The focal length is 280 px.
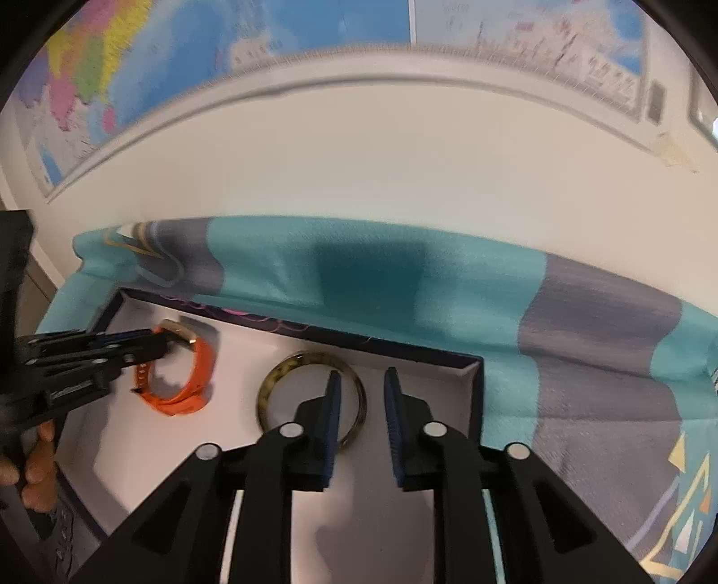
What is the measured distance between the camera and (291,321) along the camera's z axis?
14.3 centimetres

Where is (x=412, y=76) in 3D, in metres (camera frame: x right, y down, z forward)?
(0.025, -0.116, 0.098)

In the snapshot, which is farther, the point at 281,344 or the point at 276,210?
the point at 276,210

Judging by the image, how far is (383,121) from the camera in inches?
4.81

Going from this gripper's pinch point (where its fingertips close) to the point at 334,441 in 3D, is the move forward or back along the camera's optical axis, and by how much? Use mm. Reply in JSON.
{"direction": "back", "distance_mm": 49}

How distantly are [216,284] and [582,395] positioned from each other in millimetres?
312

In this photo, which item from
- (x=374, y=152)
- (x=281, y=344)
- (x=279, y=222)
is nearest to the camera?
(x=374, y=152)

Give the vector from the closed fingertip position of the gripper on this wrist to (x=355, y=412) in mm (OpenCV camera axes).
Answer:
(-4, 18, 12)

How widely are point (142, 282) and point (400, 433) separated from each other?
13.12 inches

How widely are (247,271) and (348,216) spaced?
0.321 feet

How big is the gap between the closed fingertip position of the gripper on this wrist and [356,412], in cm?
2.2

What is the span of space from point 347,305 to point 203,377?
114 millimetres

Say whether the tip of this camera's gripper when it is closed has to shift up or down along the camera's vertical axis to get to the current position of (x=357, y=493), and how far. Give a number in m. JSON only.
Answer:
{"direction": "down", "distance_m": 0.056}

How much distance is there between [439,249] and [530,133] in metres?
0.092

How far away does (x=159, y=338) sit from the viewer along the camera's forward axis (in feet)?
0.497

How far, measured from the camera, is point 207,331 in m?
0.175

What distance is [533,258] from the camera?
0.148 metres

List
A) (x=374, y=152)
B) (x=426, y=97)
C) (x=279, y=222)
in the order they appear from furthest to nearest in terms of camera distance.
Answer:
(x=279, y=222) > (x=374, y=152) > (x=426, y=97)

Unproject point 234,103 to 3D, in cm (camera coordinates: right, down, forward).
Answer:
(-8.1, -13.2, 12.4)

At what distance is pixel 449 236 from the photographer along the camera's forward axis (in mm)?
161

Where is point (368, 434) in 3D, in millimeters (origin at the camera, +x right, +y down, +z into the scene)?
(4, 65, 135)

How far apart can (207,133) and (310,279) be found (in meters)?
0.138

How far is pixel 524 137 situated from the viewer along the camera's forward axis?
0.104 metres

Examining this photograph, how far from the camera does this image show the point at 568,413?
12.3 cm

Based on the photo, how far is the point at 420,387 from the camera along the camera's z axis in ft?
0.478

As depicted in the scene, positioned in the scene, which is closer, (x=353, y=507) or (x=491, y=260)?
(x=353, y=507)

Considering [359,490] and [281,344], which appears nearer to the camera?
[359,490]
